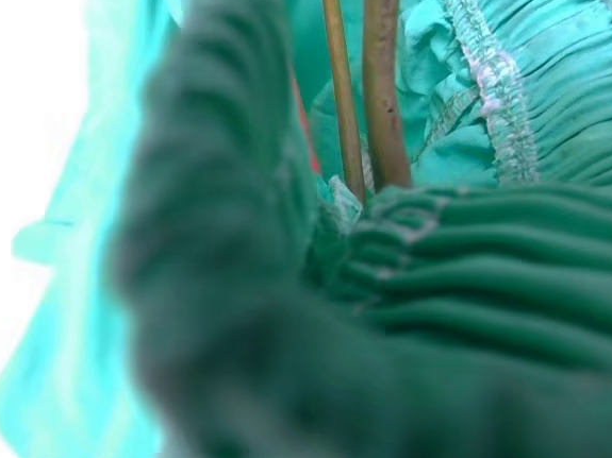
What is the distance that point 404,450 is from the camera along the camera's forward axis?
53 mm

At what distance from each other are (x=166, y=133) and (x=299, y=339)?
0.049 metres

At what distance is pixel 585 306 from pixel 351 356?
0.046 metres

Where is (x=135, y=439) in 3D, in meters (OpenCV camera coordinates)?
(-0.034, 0.043, 0.084)

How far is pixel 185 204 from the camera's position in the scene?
0.075 m

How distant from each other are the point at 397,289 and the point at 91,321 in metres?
0.108

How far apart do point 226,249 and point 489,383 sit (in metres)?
0.046

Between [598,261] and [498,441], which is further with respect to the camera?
[598,261]

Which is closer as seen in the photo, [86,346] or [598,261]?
[598,261]

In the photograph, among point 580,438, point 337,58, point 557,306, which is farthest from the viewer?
point 337,58

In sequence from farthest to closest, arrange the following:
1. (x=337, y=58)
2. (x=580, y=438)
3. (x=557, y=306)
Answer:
(x=337, y=58), (x=557, y=306), (x=580, y=438)

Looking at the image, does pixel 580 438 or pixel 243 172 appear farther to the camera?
pixel 243 172

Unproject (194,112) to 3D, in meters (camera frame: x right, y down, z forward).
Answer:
(-0.023, -0.024, 0.087)

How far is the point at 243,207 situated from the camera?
0.078m

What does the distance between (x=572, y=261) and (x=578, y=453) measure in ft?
0.149

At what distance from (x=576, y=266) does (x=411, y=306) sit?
0.035 metres

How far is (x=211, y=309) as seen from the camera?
63 mm

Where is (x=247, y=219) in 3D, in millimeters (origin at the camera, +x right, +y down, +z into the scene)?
(-10, -2, 76)

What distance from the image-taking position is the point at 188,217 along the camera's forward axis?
2.91 inches

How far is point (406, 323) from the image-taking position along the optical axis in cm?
8.0

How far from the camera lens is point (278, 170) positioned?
95 millimetres

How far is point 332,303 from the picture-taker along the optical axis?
0.087m

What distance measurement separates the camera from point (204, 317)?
6.3cm
